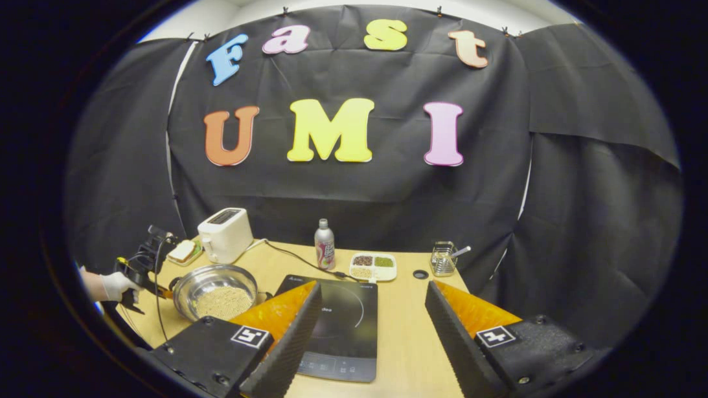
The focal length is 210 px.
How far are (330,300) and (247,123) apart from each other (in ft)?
2.856

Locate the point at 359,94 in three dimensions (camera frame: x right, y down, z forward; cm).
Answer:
(1.5, -49.3, 76.5)

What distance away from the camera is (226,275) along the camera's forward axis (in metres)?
0.508

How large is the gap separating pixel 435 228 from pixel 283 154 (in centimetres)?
73.8

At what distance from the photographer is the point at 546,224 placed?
55.3 cm

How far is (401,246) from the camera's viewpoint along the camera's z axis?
0.887 metres

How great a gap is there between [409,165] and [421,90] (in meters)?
0.379

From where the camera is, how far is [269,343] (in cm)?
6.3

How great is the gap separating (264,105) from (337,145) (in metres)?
0.411

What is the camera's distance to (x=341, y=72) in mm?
747

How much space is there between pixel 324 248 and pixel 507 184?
30.97 inches

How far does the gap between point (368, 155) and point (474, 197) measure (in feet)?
1.575

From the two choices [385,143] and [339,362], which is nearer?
[339,362]

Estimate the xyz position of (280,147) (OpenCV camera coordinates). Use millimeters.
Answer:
(-313, -249, 826)

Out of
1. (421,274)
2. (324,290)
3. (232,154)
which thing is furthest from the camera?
(232,154)

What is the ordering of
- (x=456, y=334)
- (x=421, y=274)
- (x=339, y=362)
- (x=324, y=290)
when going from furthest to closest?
1. (x=421, y=274)
2. (x=324, y=290)
3. (x=339, y=362)
4. (x=456, y=334)

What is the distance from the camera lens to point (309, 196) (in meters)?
0.863

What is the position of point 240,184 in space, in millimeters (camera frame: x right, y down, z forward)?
(-528, -78, 868)

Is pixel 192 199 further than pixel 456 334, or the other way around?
pixel 192 199

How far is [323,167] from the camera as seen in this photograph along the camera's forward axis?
2.736 feet

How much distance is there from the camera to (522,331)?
4.8 cm

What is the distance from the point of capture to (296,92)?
0.777 metres
